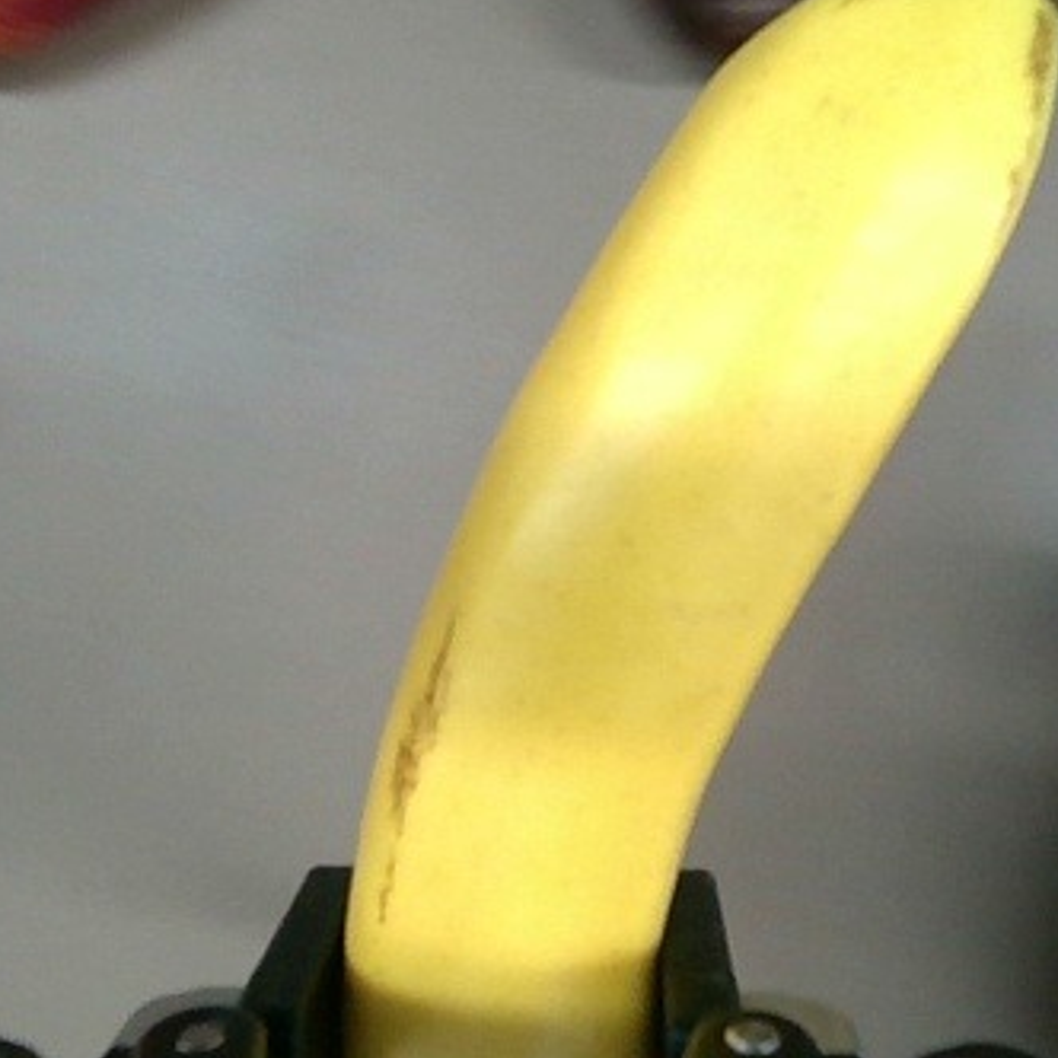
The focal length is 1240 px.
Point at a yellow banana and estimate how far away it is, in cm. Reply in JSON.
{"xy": [718, 396], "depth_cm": 11.5}
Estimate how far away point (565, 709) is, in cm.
12.3
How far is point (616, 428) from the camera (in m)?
0.117
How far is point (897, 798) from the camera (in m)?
0.343
